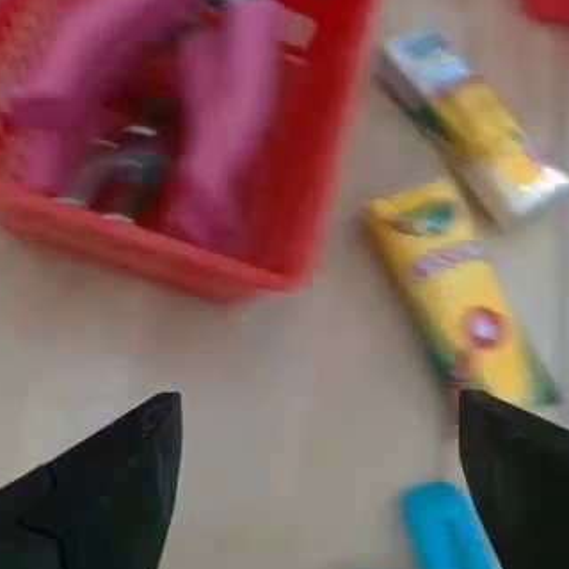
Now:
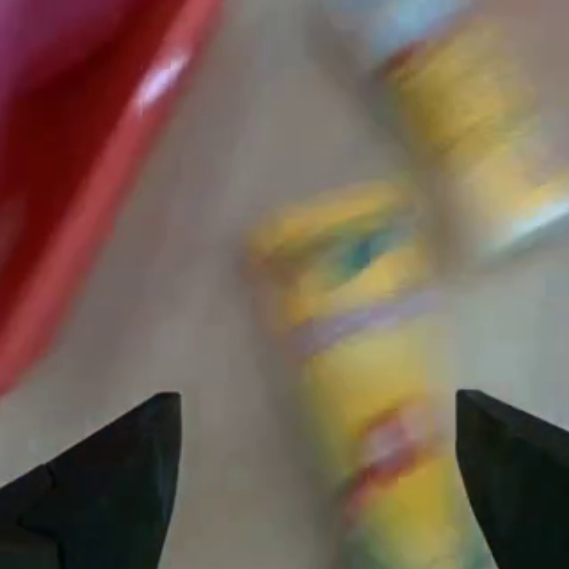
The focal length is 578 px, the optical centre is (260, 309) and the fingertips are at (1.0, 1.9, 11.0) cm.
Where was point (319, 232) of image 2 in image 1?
[417, 203]
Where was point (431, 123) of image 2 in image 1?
[463, 137]
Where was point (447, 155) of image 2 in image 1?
[477, 157]
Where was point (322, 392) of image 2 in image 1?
[432, 299]
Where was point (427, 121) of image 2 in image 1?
[457, 137]
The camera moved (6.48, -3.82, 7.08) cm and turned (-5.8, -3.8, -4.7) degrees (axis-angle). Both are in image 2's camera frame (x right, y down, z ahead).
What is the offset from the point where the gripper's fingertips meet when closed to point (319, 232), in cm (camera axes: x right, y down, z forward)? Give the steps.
In image 1: (417, 203)
Lens distortion: small
With the camera's turn undone = (417, 203) rotated by (5.8, 3.8, 4.7) degrees = (474, 154)
Parallax in x = 474 − 319 = 155 px
Pixels from centre = 474 − 260 = 214 px
Depth = (focal length × move right − pixels from centre × move ahead) ÷ parallax = (578 × 6.48 − 214 × 7.08) ÷ 155 = (3745.44 − 1515.12) ÷ 155 = 2230.32 ÷ 155 = 14.4 cm
Right of the camera = (x − centre x) × depth ÷ focal length = (319 − 260) × 14.4 ÷ 578 = 1.5 cm
Down from the camera = (y − centre y) × depth ÷ focal length = (232 − 309) × 14.4 ÷ 578 = -1.9 cm
Offset = (right, down, depth) − fingertips = (1.5, -1.9, 14.4) − (1.0, 1.9, 11.0) = (0.5, -3.8, 3.4) cm
Between the fingers? no
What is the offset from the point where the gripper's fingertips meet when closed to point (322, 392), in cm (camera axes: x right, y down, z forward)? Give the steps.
In image 1: (432, 299)
Lens distortion: small
With the camera's turn undone = (432, 299) rotated by (5.8, 3.8, 4.7) degrees = (478, 256)
Parallax in x = 478 − 322 = 156 px
Pixels from centre = 478 − 260 = 218 px
Depth = (focal length × move right − pixels from centre × move ahead) ÷ parallax = (578 × 6.48 − 218 × 7.08) ÷ 156 = (3745.44 − 1543.44) ÷ 156 = 2202 ÷ 156 = 14.1 cm
Right of the camera = (x − centre x) × depth ÷ focal length = (322 − 260) × 14.1 ÷ 578 = 1.5 cm
Down from the camera = (y − centre y) × depth ÷ focal length = (392 − 309) × 14.1 ÷ 578 = 2.0 cm
Offset = (right, down, depth) − fingertips = (1.5, 2.0, 14.1) − (1.0, 1.9, 11.0) = (0.5, 0.1, 3.1) cm
Between the fingers? no
